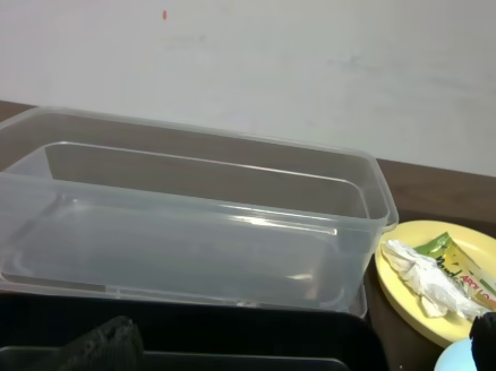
> In the frame, is the black tray at pixel (231, 356) to the right or to the left of the white tissue at pixel (443, 299)?
Left
> The black tray at pixel (231, 356) won't move. To reach it, does the white tissue at pixel (443, 299) go up or down in the image?
Down
> If the gripper moves 400 mm forward, will its fingertips undershoot the white tissue at pixel (443, 299)?
No
